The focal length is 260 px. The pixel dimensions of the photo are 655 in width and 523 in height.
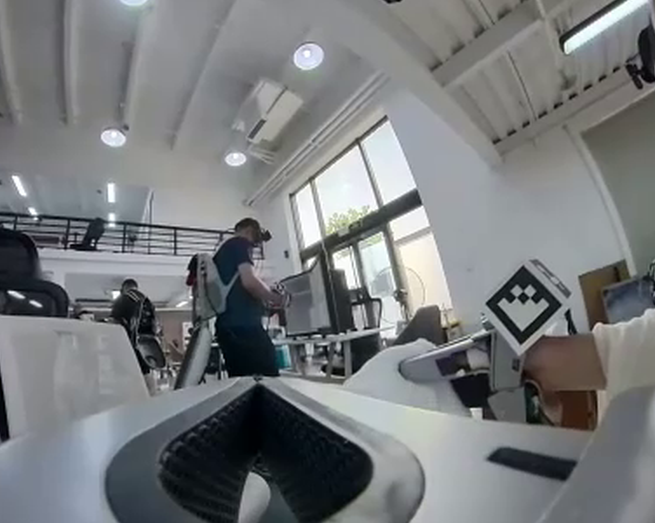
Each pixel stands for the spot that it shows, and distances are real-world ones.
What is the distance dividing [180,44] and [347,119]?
3.617 m

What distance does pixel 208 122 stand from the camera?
17.653 feet

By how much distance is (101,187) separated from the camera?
15.613ft

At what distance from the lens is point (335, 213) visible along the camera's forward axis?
19.635 ft

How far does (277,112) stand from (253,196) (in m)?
2.506

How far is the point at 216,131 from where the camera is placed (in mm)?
5716

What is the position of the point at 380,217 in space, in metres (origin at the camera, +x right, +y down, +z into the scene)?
(1.021, -0.834, 5.037)

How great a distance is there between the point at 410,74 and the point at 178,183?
6.164 metres

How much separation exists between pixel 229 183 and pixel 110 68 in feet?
13.847

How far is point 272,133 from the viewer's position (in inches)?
217.34

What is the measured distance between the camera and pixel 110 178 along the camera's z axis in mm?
4679

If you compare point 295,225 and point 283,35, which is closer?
point 283,35

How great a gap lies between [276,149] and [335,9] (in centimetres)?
549.6

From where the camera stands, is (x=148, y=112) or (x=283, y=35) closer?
(x=283, y=35)

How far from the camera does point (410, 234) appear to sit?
4676 millimetres

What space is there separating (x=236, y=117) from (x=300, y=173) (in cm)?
210.5

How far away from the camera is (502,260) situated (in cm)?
340.1

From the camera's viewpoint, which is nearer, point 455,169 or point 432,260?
point 455,169

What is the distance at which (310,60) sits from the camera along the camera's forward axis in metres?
3.787

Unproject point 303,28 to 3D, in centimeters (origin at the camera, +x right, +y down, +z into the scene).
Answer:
(-19.9, -427.8, 385.6)

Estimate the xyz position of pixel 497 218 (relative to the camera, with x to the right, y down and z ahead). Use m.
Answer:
(2.340, -0.546, 3.433)
